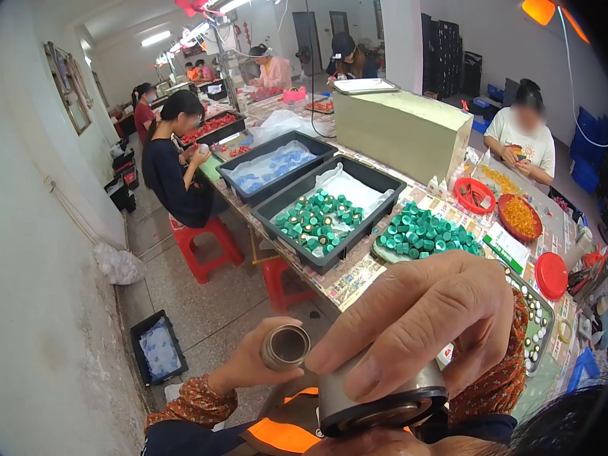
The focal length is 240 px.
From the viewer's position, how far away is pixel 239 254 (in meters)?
1.63

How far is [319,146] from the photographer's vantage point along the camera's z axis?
3.719 feet

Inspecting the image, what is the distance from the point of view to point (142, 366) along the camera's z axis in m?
1.03

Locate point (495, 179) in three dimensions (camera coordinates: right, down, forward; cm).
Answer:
(95.4, -23.4, 84.5)

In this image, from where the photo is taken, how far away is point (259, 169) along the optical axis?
1069 mm

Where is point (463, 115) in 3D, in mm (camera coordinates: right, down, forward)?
(669, -455, 715)

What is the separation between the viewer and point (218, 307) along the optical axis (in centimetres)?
143.7

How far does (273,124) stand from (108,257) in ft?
5.02

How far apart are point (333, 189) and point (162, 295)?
4.894ft

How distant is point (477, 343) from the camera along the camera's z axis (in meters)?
0.09

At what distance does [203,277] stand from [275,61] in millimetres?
2538

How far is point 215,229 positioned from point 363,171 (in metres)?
0.96

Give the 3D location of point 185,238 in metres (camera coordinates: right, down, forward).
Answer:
(-0.713, 0.062, 1.283)

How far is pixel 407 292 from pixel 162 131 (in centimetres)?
121.6

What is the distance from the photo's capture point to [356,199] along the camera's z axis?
0.83 m

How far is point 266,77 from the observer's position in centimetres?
242.3

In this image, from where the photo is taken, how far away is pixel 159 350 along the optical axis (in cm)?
112.6
